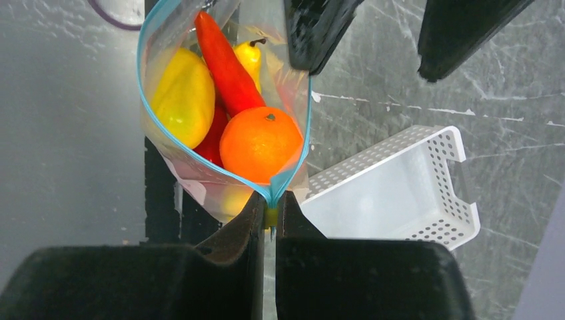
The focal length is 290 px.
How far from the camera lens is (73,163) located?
1.314 feet

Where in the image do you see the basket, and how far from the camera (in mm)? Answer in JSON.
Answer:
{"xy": [426, 200], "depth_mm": 544}

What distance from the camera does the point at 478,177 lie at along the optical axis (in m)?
0.560

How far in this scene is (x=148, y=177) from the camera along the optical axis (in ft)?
1.395

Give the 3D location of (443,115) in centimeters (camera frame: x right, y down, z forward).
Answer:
(27.5, -7.6, 50.7)

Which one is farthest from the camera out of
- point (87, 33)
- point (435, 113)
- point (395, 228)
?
point (395, 228)

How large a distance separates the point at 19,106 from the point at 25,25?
0.101 m

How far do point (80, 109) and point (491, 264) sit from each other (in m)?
0.824

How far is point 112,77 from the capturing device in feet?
1.256

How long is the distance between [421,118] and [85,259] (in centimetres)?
53.7

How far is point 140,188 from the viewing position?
42.8 centimetres

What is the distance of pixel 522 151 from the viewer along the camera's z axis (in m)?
0.566

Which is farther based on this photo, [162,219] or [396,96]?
[396,96]

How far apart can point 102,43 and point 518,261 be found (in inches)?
35.23

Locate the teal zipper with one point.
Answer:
[306, 147]

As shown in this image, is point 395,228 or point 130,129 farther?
point 395,228

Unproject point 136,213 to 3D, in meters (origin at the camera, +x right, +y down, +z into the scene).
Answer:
(-0.230, 0.083, 0.436)

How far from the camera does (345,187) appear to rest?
0.499 metres

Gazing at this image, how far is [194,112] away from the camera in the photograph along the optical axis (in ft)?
0.660
